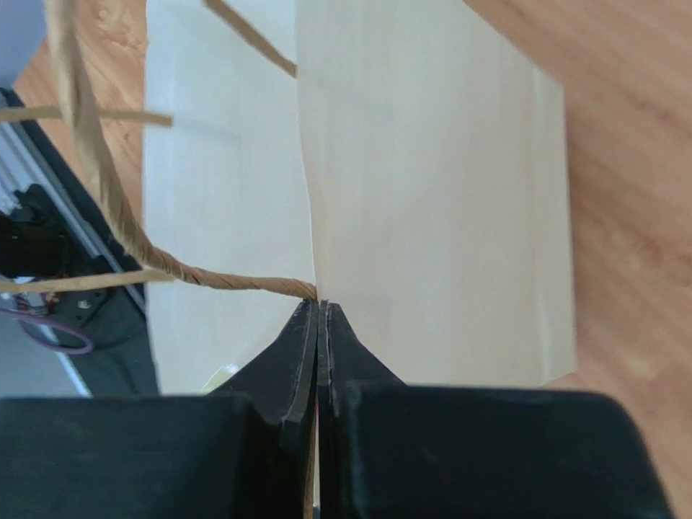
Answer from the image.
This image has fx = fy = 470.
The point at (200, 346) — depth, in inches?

19.4 in

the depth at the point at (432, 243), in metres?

0.384 m

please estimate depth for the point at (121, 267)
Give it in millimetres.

540 mm

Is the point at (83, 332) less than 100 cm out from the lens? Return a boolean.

true

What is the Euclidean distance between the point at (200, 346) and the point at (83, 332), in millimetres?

168 mm

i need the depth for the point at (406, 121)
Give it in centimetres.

40.8 cm

